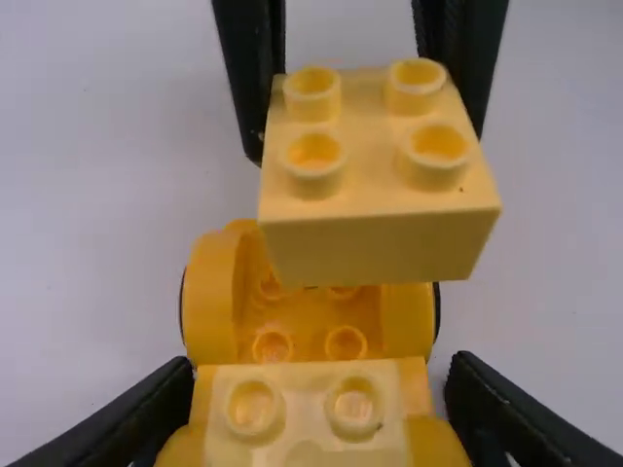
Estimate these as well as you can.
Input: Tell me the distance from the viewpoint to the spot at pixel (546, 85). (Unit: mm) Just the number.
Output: 177
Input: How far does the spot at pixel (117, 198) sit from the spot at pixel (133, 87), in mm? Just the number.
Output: 75
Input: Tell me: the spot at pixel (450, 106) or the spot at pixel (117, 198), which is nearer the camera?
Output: spot at pixel (450, 106)
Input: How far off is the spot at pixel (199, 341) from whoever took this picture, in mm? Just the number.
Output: 80
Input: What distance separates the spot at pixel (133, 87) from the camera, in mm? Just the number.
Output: 185
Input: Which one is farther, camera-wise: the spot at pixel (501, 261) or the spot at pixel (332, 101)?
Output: spot at pixel (501, 261)
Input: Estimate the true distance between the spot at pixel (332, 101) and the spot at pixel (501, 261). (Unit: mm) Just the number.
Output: 87
